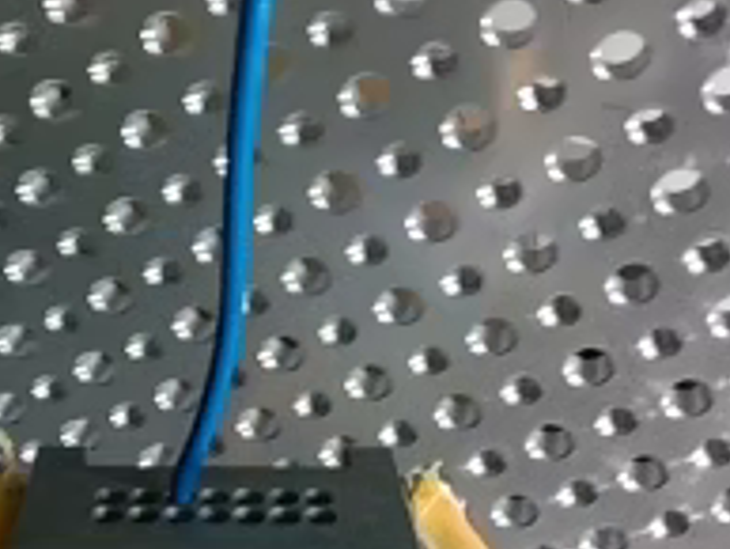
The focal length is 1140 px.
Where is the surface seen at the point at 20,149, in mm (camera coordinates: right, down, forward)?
(-72, -27, 234)

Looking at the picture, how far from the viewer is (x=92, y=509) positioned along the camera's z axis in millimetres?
117

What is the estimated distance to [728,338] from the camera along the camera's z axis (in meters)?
0.234

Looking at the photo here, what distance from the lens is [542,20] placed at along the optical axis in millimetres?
212

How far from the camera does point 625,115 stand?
0.217 m

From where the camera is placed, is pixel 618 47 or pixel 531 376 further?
pixel 531 376

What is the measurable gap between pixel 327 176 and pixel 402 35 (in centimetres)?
3.1

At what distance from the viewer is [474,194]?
0.745ft

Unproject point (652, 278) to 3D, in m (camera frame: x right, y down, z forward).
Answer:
(0.055, 0.001, 0.232)

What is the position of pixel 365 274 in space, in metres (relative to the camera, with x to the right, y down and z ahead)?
(0.000, 0.000, 0.237)

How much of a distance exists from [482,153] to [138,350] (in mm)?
88

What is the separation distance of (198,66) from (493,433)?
10.0 centimetres

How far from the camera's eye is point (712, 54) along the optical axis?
8.32 inches

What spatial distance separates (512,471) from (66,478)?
0.149 metres

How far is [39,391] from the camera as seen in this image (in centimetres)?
26.2

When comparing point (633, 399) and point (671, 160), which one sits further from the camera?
point (633, 399)

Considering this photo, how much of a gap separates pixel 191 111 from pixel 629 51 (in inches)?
3.20

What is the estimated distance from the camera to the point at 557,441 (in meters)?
0.252

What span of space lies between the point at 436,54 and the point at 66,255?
9.0 cm

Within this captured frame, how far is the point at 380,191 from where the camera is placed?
0.229m
